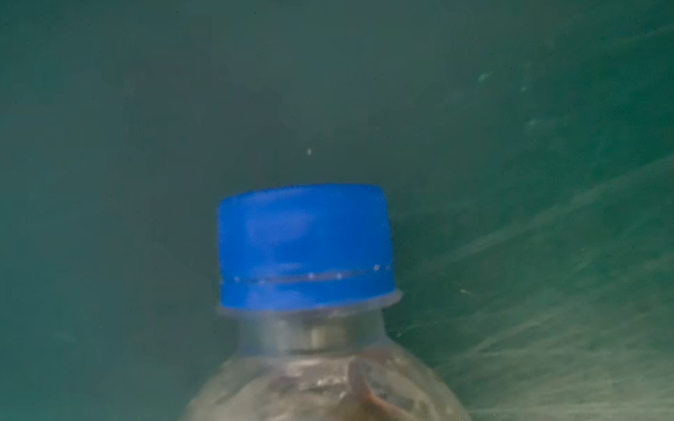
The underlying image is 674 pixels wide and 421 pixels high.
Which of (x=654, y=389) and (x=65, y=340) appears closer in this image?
(x=654, y=389)

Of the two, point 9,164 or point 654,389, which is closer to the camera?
point 654,389

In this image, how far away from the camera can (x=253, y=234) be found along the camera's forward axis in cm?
7.8

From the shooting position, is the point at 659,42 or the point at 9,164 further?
the point at 9,164

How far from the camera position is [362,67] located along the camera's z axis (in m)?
0.113

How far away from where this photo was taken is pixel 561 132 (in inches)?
4.21

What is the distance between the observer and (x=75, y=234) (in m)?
0.123

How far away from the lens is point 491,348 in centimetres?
10.8

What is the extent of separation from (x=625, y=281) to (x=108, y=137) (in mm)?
128

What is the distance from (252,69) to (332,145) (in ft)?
0.084

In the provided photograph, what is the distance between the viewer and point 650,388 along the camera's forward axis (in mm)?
103

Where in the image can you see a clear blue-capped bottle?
(306, 414)

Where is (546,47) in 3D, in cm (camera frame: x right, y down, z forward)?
(4.4, -3.1, 10.8)

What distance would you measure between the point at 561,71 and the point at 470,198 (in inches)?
1.19

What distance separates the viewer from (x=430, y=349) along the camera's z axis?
110mm

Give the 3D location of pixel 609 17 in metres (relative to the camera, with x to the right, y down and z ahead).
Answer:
(0.055, -0.036, 0.106)

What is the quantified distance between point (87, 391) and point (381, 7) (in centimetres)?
12.0

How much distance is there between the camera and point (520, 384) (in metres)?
0.107
